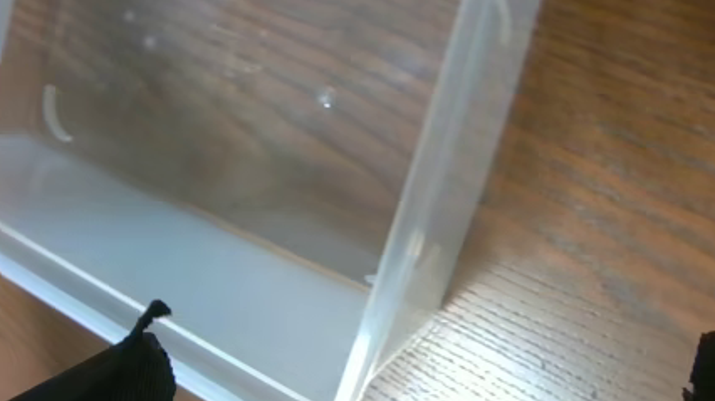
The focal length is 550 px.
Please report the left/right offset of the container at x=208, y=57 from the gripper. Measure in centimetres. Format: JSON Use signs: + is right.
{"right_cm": -11.8}
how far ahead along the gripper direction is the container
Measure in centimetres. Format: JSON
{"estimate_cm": 21.8}
